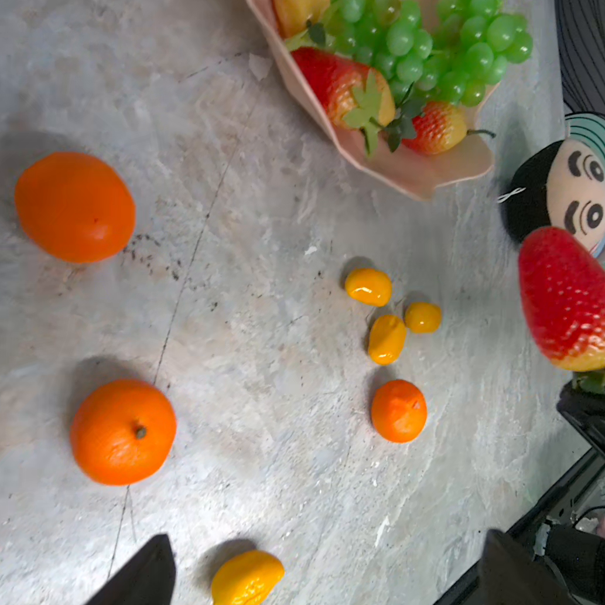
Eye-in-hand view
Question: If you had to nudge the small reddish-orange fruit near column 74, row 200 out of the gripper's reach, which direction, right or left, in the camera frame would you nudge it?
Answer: Left.

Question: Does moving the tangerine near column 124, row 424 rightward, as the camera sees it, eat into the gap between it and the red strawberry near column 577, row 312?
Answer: Yes.

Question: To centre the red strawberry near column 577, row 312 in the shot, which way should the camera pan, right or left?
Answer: Right.

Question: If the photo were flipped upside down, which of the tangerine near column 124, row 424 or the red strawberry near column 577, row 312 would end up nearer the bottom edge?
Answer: The red strawberry.

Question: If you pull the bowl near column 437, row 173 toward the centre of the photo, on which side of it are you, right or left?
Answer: Left.

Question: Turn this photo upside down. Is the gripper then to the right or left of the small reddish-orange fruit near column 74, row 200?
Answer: Left.

